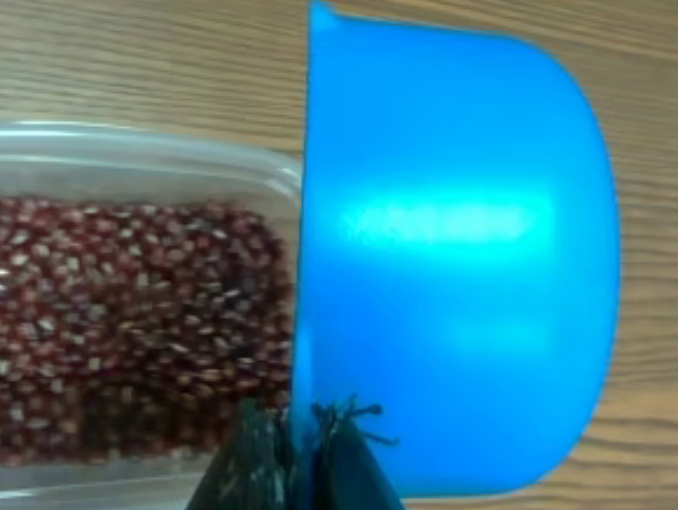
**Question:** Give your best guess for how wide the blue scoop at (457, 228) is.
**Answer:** About 4 centimeters

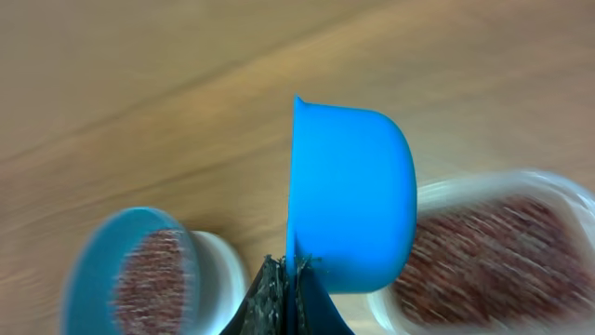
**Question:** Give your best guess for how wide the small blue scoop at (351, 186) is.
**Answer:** About 4 centimeters

